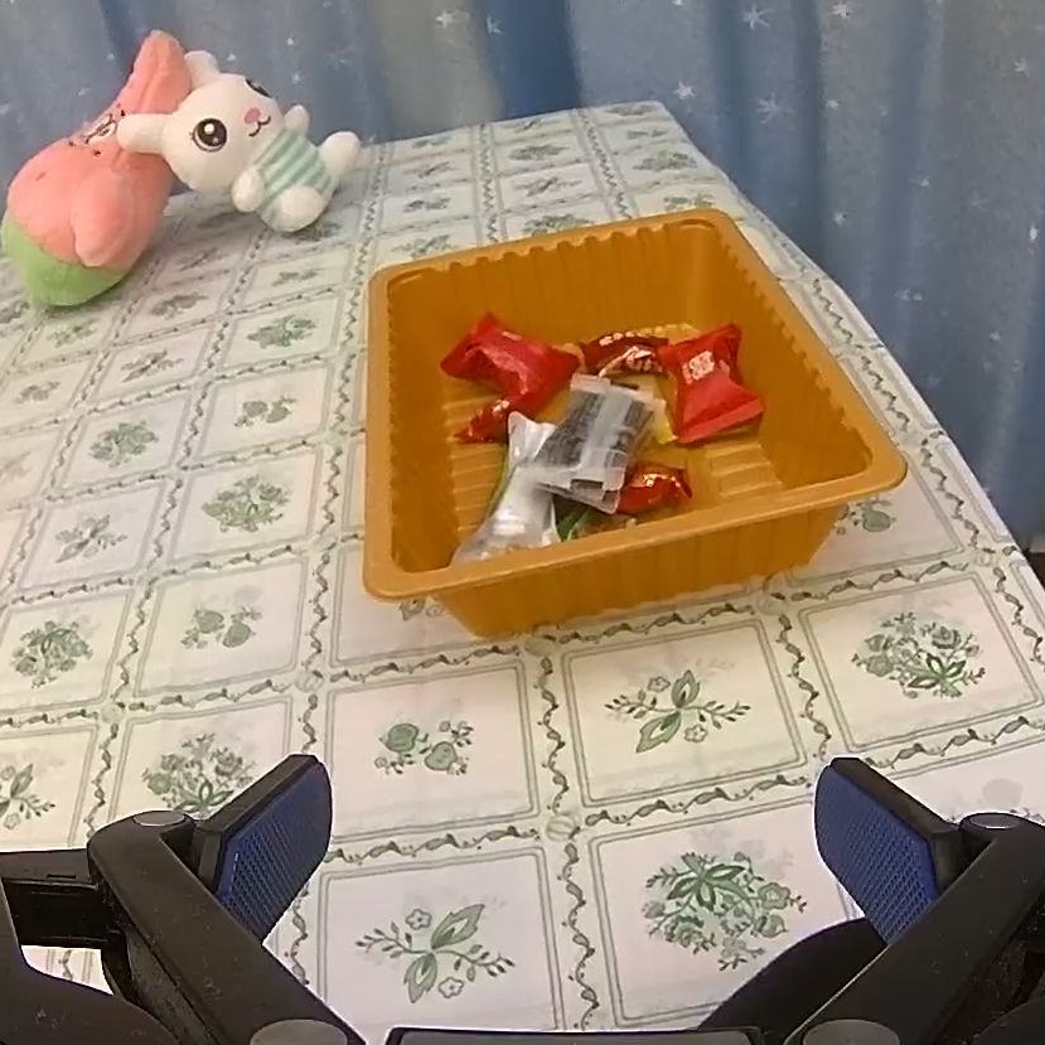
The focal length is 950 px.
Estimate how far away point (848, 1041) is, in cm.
5.7
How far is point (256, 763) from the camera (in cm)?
37.2
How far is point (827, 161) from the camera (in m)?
0.95
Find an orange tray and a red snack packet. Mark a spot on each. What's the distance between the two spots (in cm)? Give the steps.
Orange tray: at (425, 308), depth ≈ 53.7 cm
Red snack packet: at (712, 405), depth ≈ 47.2 cm
Gap across the image ≈ 17.0 cm
Depth gap = 53.7 - 47.2 = 6.5 cm
Distance = √(gap across the image² + depth gap²) = √(17.0² + 6.5²) = 18.2 cm
